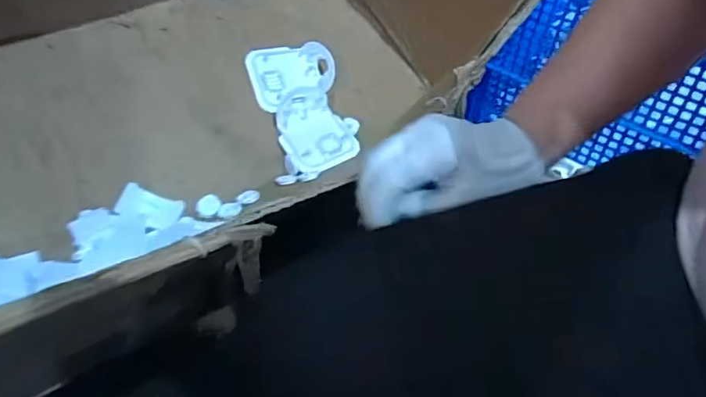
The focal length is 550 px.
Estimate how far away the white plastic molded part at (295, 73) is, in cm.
71.4
